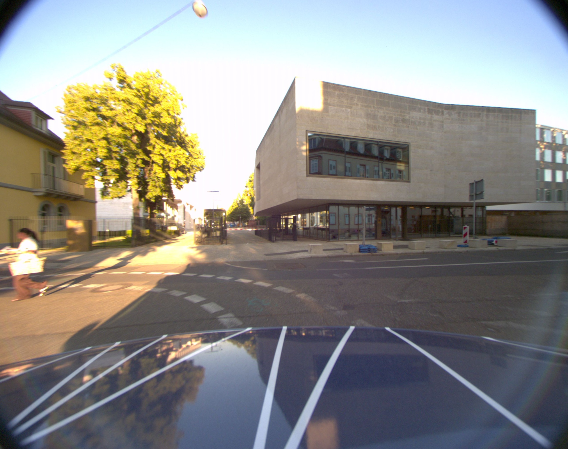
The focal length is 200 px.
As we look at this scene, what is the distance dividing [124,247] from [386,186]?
19.2 meters

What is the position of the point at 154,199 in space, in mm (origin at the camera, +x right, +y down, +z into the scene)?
(-12966, -2736, 19772)

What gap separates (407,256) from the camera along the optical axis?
10424 millimetres

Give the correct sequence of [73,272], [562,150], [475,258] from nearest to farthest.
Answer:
[73,272] → [475,258] → [562,150]

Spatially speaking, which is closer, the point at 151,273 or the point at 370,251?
the point at 151,273

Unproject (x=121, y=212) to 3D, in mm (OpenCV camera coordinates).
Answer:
(-38966, -3278, 47551)

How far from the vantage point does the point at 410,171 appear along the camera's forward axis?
565 inches

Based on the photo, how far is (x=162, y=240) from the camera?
64.8ft

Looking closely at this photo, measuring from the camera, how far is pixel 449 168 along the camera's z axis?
602 inches

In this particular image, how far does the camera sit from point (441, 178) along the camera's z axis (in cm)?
1510

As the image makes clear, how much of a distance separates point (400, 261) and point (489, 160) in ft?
46.2

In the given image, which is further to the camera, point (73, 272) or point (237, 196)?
point (237, 196)

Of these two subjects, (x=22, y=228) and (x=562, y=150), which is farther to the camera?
(x=562, y=150)

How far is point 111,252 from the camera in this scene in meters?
12.3

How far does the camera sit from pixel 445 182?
15210 mm

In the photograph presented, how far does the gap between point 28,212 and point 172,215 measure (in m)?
47.6

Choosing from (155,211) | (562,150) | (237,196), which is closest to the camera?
(155,211)

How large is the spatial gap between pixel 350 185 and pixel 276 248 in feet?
21.2

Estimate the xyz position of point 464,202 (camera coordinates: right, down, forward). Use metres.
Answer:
(13.91, -1.88, 15.50)

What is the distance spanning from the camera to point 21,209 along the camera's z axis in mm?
12629

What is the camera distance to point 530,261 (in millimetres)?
8795

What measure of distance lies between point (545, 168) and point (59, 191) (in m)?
62.9

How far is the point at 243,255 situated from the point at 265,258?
4.75ft
